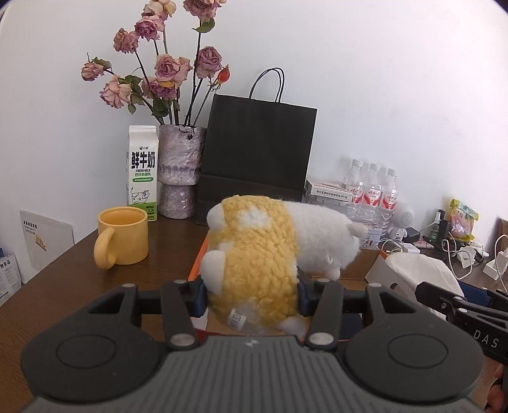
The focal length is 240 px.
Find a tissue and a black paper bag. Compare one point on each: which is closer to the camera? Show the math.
Tissue: pixel (422, 270), depth ≈ 18.7 cm
Black paper bag: pixel (257, 152), depth ≈ 55.0 cm
Depths: 18.7 < 55.0
Answer: tissue
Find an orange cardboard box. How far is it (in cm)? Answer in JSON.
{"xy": [364, 272], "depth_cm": 42.7}
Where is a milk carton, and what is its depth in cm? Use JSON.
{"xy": [143, 172], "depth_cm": 51.0}
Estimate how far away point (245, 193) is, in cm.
57.5
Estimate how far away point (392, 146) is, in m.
0.629
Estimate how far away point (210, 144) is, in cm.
54.6
